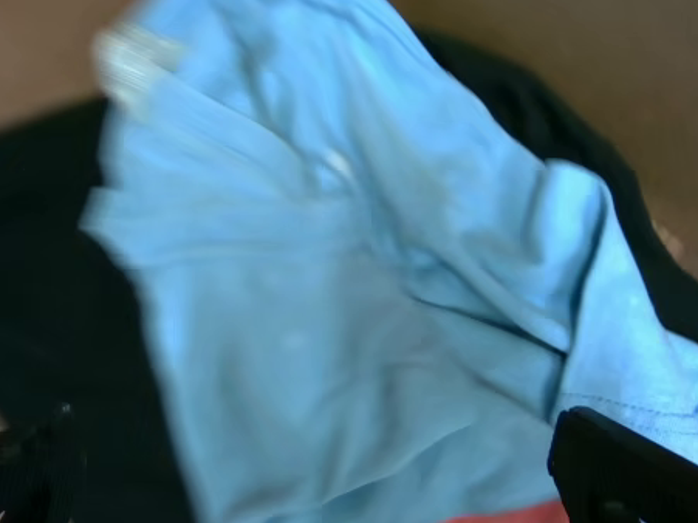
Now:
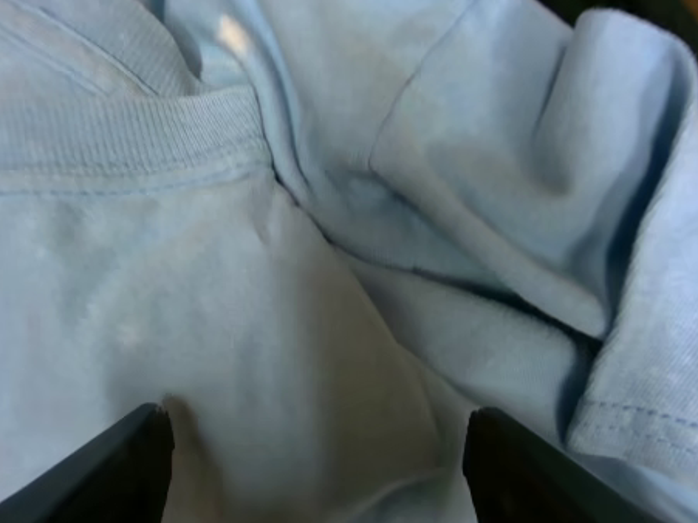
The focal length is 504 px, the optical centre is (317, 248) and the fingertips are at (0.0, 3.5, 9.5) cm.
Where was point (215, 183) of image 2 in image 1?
[331, 254]
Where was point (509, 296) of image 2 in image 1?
[512, 326]
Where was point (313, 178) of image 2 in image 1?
[389, 252]
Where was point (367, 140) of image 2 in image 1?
[424, 229]
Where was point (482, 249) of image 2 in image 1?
[494, 297]
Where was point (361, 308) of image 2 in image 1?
[423, 330]
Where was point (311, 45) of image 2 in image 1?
[390, 172]
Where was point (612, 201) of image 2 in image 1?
[569, 269]
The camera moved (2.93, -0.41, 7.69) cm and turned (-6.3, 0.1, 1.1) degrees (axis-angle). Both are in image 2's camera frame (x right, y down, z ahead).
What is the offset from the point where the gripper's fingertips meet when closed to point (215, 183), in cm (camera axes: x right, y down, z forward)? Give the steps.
Match in image 1: (331, 254)
Lens distortion: small
With the camera's turn undone = (331, 254) rotated by (6.3, -0.1, -1.1) degrees = (330, 198)
Parallax in x = 330 - 215 = 115 px
Pixels from centre = 330 - 317 = 13 px
Depth = (focal length × move right - pixels from centre × move ahead) / parallax = (504 × 2.93 - 13 × 7.69) / 115 = (1476.72 - 99.97) / 115 = 1376.75 / 115 = 12.0 cm
Right of the camera = (x - centre x) × depth / focal length = (215 - 317) × 12.0 / 504 = -2.4 cm
Down from the camera = (y - centre y) × depth / focal length = (183 - 248) × 12.0 / 504 = -1.5 cm
From the fingertips = (right, down, depth) - fingertips = (-2.4, -1.5, 12.0) - (0.0, 3.5, 9.5) = (-2.4, -5.0, 2.5) cm
Would closing now pinch that exact spot? no
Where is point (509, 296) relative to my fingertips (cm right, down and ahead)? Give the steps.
Match in image 1: (512, 326)
Lens distortion: small
With the camera's turn undone = (512, 326) rotated by (6.3, -0.1, -1.1) degrees = (510, 266)
Parallax in y = 266 - 296 = -30 px
Pixels from centre = 266 - 248 = 18 px
Depth = (focal length × move down - pixels from centre × move ahead) / parallax = (504 × (-0.41) - 18 × 7.69) / (-30) = (-206.64 - 138.42) / (-30) = -345.06 / (-30) = 11.5 cm
Right of the camera = (x - centre x) × depth / focal length = (509 - 317) × 11.5 / 504 = 4.4 cm
Down from the camera = (y - centre y) × depth / focal length = (296 - 248) × 11.5 / 504 = 1.1 cm
From the fingertips = (right, down, depth) - fingertips = (4.4, 1.1, 11.5) - (0.0, 3.5, 9.5) = (4.4, -2.4, 2.0) cm
Would closing now pinch that exact spot? no
